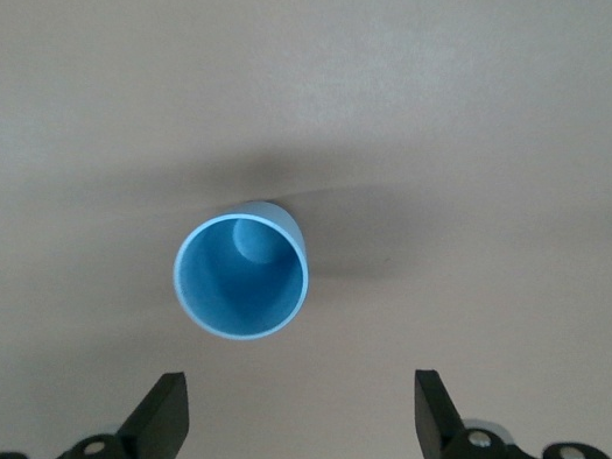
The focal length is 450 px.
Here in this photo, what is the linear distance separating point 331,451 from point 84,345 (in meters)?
0.235

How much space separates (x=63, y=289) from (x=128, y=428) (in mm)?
303

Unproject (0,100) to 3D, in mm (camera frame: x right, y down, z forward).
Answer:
(-229, -97, 347)

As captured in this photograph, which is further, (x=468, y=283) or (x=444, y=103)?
(x=468, y=283)

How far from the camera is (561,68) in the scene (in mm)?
323

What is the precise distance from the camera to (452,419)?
0.385ft

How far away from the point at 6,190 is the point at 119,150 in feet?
0.319

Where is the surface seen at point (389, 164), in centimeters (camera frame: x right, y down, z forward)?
(6.5, -5.0, 34.7)

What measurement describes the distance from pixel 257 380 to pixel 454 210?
0.724ft

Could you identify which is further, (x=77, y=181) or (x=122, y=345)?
(x=122, y=345)

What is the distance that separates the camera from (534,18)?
315mm

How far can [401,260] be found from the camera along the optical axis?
36.5cm

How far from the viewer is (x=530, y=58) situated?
32.2 cm

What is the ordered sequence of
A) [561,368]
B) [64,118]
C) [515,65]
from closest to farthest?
[515,65] → [64,118] → [561,368]

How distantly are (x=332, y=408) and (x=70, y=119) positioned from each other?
0.319 metres

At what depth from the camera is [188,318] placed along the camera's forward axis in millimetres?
384

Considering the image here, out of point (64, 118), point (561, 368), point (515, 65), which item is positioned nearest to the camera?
point (515, 65)

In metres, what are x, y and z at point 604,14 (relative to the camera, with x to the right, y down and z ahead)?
(0.218, -0.157, 0.312)

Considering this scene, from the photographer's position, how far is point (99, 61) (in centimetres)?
33.8

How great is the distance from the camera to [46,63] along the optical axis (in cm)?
33.9

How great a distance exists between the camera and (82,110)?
13.65 inches

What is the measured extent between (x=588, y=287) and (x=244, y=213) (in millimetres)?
293

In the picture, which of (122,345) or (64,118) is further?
(122,345)
